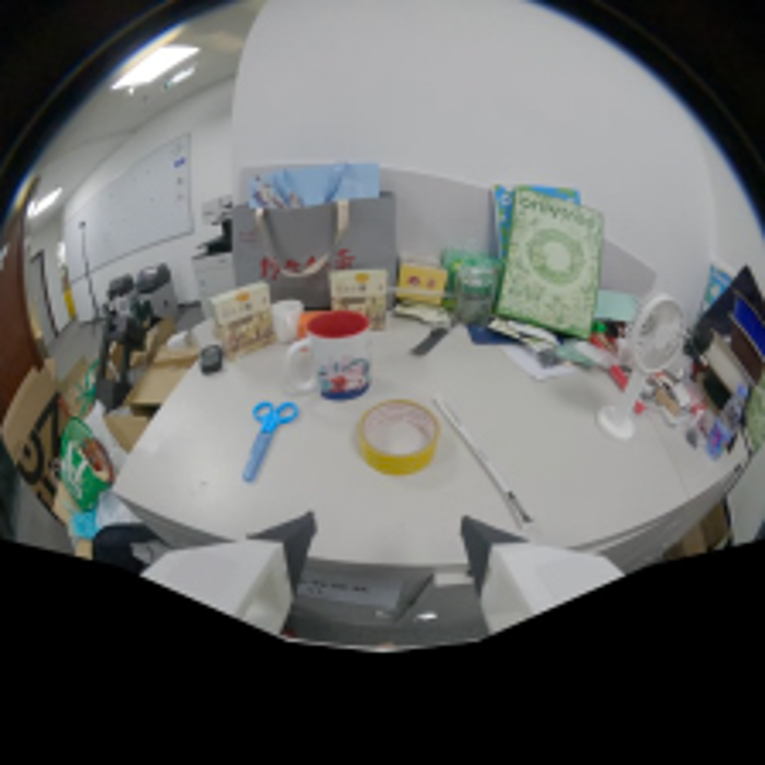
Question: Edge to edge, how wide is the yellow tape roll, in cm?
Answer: About 8.5 cm.

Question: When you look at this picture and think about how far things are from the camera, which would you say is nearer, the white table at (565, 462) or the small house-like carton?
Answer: The white table.

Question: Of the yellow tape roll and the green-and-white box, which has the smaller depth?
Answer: The yellow tape roll.

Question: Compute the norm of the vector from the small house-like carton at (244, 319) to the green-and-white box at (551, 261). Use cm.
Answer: About 58.0 cm.

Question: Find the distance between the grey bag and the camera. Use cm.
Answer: About 49.0 cm.

